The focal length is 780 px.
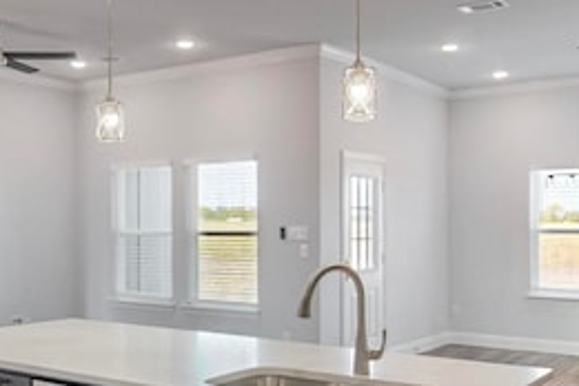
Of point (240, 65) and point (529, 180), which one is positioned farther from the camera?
point (529, 180)

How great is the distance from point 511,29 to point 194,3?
8.35 feet

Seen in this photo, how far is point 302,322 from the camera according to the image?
667 centimetres

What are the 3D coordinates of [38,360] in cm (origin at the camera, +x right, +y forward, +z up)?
(-94, 287, -63)

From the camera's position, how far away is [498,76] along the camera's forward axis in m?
8.23

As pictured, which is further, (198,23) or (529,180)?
(529,180)

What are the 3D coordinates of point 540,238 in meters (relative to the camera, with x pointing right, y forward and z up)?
(2.69, 8.48, -0.50)

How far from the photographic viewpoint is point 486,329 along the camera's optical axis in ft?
28.7

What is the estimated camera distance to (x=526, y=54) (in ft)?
23.5

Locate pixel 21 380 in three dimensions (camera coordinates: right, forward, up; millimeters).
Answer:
(-1003, 2850, -700)

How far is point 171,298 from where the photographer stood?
768cm

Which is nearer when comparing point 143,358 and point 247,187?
point 143,358

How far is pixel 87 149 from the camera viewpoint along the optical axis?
8.36m

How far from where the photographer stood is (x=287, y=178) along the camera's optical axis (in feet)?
22.6

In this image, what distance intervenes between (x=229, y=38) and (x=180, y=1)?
1.17 meters

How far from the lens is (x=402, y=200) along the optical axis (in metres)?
8.00

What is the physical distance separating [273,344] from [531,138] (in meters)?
6.03

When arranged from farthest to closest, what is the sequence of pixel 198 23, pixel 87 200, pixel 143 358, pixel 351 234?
pixel 87 200, pixel 351 234, pixel 198 23, pixel 143 358

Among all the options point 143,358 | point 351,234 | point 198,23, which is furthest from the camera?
point 351,234

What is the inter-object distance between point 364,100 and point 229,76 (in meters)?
4.41

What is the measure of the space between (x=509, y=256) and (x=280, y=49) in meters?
3.59

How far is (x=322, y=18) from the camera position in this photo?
5.89 m

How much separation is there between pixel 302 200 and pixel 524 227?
302cm
